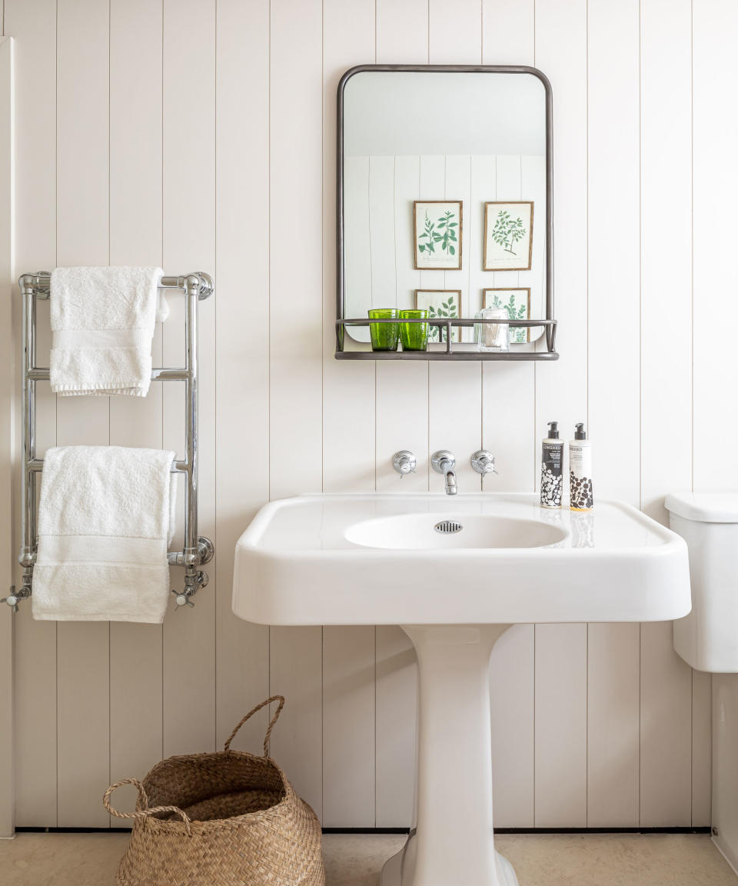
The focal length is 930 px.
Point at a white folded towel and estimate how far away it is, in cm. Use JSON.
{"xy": [104, 534], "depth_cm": 207.4}
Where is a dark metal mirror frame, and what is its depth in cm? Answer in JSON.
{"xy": [445, 322], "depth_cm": 205.0}
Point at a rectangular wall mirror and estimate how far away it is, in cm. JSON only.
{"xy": [446, 200], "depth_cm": 215.7}
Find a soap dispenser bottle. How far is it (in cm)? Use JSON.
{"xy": [551, 468], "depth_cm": 209.0}
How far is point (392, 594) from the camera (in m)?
1.64
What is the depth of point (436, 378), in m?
2.21
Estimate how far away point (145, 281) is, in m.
2.08
